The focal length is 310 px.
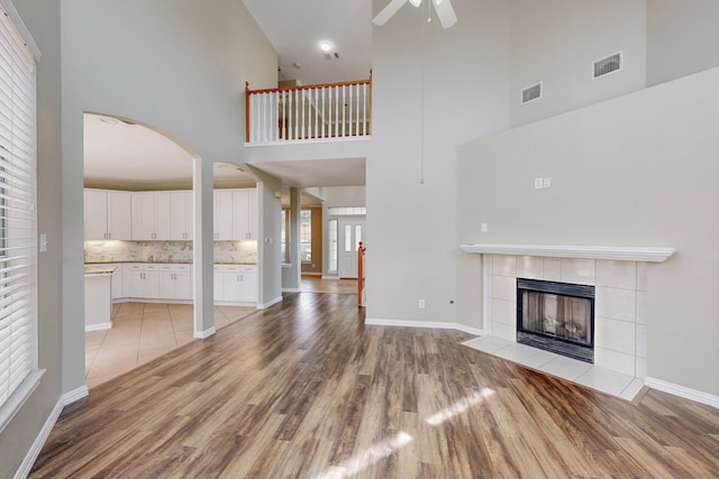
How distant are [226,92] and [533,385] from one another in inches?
210

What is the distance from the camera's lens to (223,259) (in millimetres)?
6570

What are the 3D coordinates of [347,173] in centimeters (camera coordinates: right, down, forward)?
(-22, -126, 585)

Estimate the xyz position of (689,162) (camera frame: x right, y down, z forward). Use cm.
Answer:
(272, -64, 255)

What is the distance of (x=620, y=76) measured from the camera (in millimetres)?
3381

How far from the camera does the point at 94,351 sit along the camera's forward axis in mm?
3586

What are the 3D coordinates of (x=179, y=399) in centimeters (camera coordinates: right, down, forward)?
(-147, 131, 252)

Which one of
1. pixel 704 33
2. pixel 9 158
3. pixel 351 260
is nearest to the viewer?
pixel 9 158

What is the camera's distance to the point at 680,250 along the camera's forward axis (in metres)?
2.60

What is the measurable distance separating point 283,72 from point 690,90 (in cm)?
700

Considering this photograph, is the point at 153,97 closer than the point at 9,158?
No

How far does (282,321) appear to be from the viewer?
194 inches

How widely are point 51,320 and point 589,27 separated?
5.94 metres

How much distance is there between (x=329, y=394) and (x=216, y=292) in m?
4.33

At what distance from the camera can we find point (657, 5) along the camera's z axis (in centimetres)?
316

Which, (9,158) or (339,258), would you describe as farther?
(339,258)

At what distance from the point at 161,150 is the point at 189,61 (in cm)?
142

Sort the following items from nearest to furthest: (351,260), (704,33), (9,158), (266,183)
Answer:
(9,158) < (704,33) < (266,183) < (351,260)

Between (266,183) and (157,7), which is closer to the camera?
(157,7)

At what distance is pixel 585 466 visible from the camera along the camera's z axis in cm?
177

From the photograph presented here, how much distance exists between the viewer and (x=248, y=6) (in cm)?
521

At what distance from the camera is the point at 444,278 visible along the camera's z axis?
4.53m

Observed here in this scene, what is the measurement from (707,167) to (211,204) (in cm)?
513
